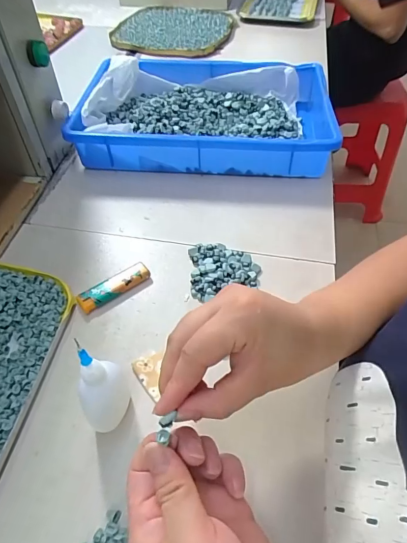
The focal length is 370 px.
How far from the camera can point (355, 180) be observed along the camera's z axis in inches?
73.83

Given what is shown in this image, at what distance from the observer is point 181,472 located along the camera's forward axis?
0.668 feet

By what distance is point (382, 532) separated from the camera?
0.580 ft

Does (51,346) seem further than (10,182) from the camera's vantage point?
No

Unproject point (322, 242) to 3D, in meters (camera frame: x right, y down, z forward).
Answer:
(0.141, -0.034, 0.440)

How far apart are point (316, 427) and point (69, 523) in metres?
0.198

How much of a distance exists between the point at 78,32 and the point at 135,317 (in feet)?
2.870

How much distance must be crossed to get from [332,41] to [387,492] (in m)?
1.371

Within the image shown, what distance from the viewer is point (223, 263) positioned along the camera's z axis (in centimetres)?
40.1

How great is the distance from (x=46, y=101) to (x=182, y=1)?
0.812m

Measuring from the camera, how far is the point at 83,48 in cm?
94.8

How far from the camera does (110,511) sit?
0.266 m

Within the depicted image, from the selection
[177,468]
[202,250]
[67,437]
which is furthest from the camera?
[202,250]

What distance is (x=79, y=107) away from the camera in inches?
20.71

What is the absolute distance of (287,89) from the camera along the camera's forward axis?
2.065 feet

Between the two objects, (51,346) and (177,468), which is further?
(51,346)

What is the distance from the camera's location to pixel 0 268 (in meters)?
0.396

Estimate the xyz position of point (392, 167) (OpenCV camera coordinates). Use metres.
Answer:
(0.759, -0.415, 1.481)

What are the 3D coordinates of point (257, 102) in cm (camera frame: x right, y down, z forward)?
(8.9, -27.9, 61.4)

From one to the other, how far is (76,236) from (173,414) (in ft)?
1.005

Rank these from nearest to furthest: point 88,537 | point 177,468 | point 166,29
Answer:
1. point 177,468
2. point 88,537
3. point 166,29

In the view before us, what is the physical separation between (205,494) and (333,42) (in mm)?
1383

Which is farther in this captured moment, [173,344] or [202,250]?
[202,250]
